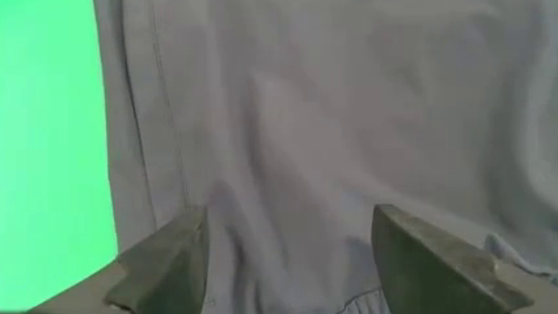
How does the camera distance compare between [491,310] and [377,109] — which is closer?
[491,310]

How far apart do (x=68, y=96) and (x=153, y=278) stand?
19.5 centimetres

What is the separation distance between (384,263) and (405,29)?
18.2 centimetres

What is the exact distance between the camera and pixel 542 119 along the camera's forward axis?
250 mm

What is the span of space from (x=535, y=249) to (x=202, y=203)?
0.181m

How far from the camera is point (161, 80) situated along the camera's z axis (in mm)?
228

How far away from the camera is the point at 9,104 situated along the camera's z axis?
222mm

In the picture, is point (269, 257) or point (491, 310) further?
point (269, 257)

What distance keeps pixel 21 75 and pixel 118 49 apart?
5.5 cm

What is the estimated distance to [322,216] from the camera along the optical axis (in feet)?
0.743

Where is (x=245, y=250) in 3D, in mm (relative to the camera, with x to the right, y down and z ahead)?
(-18, 49, 220)

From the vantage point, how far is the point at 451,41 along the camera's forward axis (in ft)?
0.819

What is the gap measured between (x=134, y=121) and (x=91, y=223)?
0.059 meters

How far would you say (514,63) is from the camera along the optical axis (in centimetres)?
25.1

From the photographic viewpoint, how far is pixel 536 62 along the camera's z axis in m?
0.250

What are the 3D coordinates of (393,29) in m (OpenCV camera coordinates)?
(0.066, -0.074, 0.248)

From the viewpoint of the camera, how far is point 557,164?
9.71 inches

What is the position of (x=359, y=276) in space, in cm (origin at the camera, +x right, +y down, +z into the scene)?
(4.2, 6.3, 22.6)

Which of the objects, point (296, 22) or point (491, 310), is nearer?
point (491, 310)

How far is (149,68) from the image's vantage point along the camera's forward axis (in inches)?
8.98

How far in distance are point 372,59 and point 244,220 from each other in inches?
4.65
